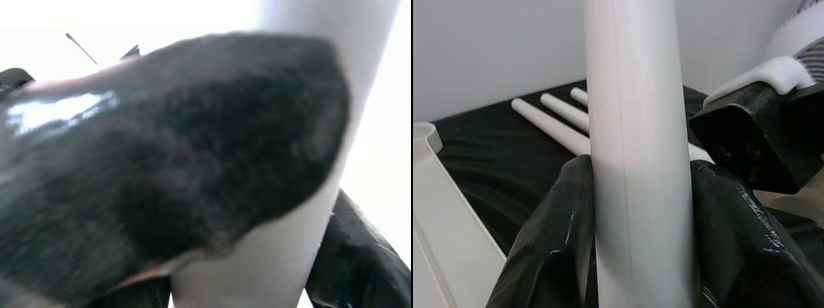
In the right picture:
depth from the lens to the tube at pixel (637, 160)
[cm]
7.6 centimeters
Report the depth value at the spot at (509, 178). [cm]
35.6 centimeters
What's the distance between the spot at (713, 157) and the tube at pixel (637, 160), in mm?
47 millimeters
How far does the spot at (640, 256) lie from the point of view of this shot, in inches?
2.8 inches
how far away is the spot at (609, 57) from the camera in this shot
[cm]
8.3 centimeters
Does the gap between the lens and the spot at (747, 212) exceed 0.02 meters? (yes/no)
yes
